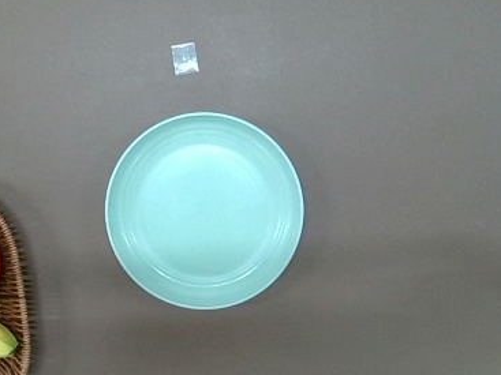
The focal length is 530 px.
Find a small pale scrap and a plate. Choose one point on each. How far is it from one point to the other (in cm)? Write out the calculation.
Small pale scrap: pixel (186, 63), depth ≈ 53.5 cm
Plate: pixel (204, 197), depth ≈ 54.4 cm
Gap in the image plane ≈ 13.6 cm
Depth gap = 54.4 - 53.5 = 0.9 cm
Total distance = √(gap in the image plane² + depth gap²) = √(13.6² + 0.9²) = 13.6 cm
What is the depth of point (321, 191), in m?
0.54
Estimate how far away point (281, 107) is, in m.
0.53
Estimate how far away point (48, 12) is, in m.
0.54
